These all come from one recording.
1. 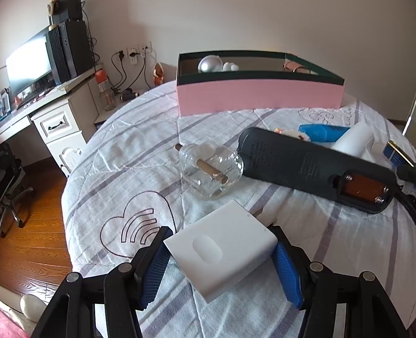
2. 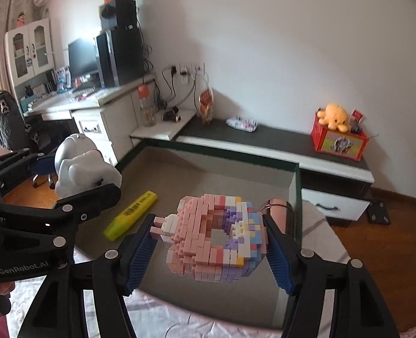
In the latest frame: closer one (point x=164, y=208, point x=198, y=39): point x=164, y=208
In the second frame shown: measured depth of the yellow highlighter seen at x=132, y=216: 25 cm
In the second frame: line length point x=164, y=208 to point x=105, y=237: 10 cm
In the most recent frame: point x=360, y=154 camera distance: 82 cm
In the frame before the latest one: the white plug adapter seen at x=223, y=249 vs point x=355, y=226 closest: the white plug adapter seen at x=223, y=249
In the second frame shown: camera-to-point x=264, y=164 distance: 29 cm
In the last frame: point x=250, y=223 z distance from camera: 9 cm
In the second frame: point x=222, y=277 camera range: 8 cm
